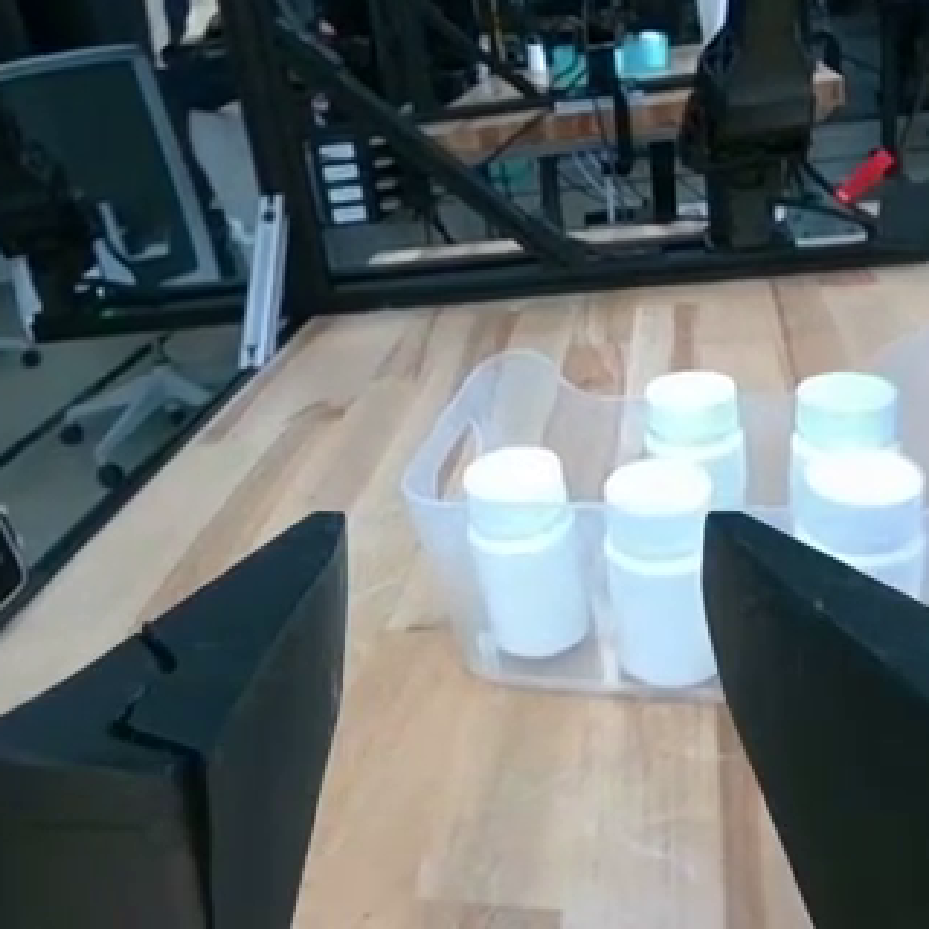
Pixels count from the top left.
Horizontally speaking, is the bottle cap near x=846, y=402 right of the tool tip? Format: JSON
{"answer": true}
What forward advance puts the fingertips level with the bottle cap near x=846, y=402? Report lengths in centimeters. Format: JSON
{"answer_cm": 17.8}
